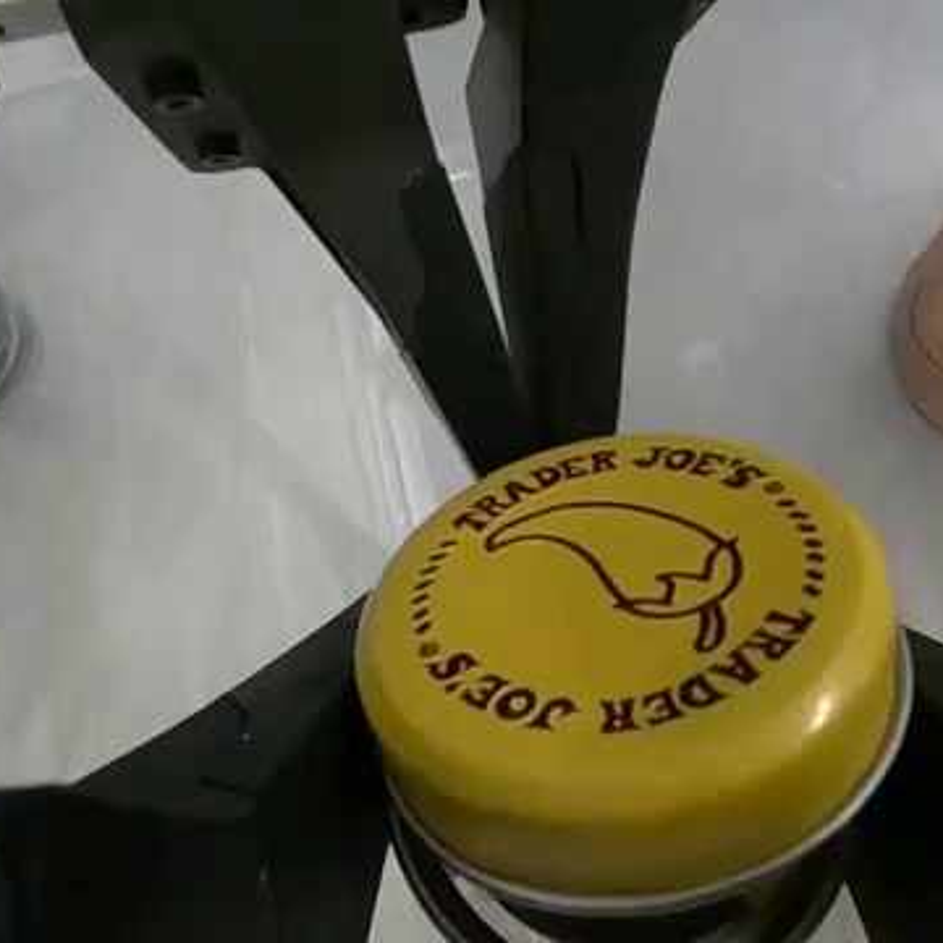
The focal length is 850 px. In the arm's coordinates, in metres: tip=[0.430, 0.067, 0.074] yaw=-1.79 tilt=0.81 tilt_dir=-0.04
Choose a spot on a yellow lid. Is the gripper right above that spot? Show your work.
Yellow lid: pixel (627, 645)
Going straight down, the gripper lands at: (609, 618)
Gap right in the image ≈ 0.005 m
Gap up in the image ≈ -0.012 m
Image right, in the arm's axes = (cos(yaw), sin(yaw)) = (cos(-1.79), sin(-1.79)) = (-0.217, -0.976)
Image up, in the arm's axes = (-sin(yaw), cos(yaw)) = (0.976, -0.217)
Move = gap right × image right + gap up × image up = 0.005 × (-0.217, -0.976) + (-0.012) × (0.976, -0.217) = (-0.013, -0.002) m
Target = tip + move = (0.430, 0.067) + (-0.013, -0.002) = (0.417, 0.065) m
Distance to move = √((-0.013)² + (-0.002)²) = 0.013 m
Lined up (within 0.02 m)? 0.013 < 0.02, so yes
